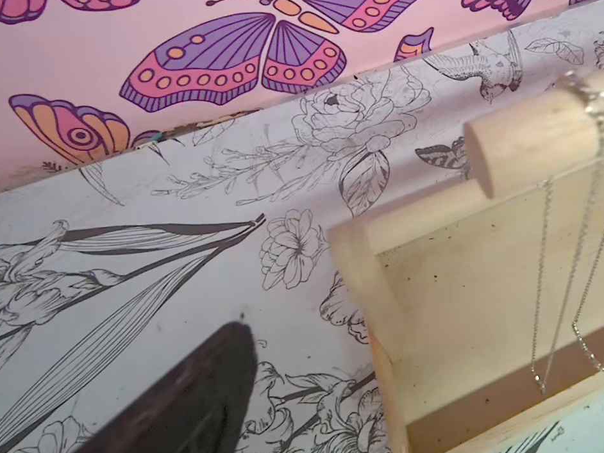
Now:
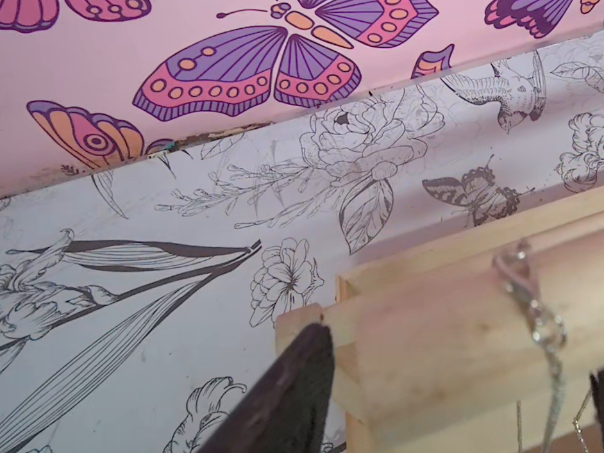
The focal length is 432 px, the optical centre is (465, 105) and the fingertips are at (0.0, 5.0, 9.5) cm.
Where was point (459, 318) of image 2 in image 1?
[540, 108]
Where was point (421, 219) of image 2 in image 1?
[418, 182]
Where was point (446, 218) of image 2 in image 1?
[441, 180]
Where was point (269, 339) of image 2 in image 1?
[284, 299]
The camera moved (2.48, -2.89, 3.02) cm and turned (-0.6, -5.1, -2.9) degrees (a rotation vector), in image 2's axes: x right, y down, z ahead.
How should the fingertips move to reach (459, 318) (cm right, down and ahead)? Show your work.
Same point in image 1: (540, 108)
Lens distortion: small
Corrected for the turn = (540, 108) rotated by (0.6, 5.1, 2.9) degrees = (580, 108)
Parallax in y = 108 - 318 = -210 px
Pixels from centre = 108 - 105 = 3 px
Depth = (focal length * move down - pixels from centre * move ahead) / parallax = (432 * (-2.89) - 3 * 3.02) / (-210) = (-1248.48 - 9.06) / (-210) = -1257.54 / (-210) = 6.0 cm
Right of the camera ~ -0.1 cm
Down from the camera ~ 2.8 cm
From the fingertips = (right, down, depth) - fingertips = (-0.1, 2.8, 6.0) - (0.0, 5.0, 9.5) = (-0.1, -2.2, -3.5) cm
Between the fingers? no
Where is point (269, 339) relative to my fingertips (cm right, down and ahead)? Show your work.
Same point in image 1: (284, 299)
Lens distortion: small
Corrected for the turn = (284, 299) rotated by (0.6, 5.1, 2.9) degrees = (319, 279)
Parallax in y = 279 - 339 = -60 px
Pixels from centre = 279 - 105 = 174 px
Depth = (focal length * move down - pixels from centre * move ahead) / parallax = (432 * (-2.89) - 174 * 3.02) / (-60) = (-1248.48 - 525.48) / (-60) = -1773.96 / (-60) = 29.6 cm
Right of the camera ~ -13.4 cm
Down from the camera ~ 15.0 cm
From the fingertips = (right, down, depth) - fingertips = (-13.4, 15.0, 29.6) - (0.0, 5.0, 9.5) = (-13.4, 10.0, 20.1) cm
Between the fingers? no
